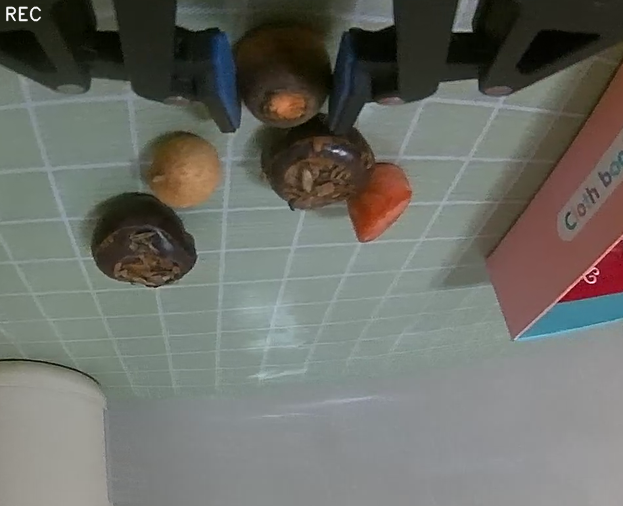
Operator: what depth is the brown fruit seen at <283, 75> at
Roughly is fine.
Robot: roughly 12 cm
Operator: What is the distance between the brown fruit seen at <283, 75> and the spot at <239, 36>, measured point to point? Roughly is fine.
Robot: roughly 4 cm
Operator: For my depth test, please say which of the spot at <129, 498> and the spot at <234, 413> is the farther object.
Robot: the spot at <234, 413>
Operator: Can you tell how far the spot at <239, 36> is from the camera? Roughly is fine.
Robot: roughly 14 cm
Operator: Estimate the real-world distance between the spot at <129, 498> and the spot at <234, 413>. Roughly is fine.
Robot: roughly 14 cm
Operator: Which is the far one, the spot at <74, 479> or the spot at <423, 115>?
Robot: the spot at <74, 479>
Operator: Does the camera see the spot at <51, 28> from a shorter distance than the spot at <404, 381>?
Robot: yes
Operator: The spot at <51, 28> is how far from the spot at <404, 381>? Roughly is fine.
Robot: roughly 52 cm
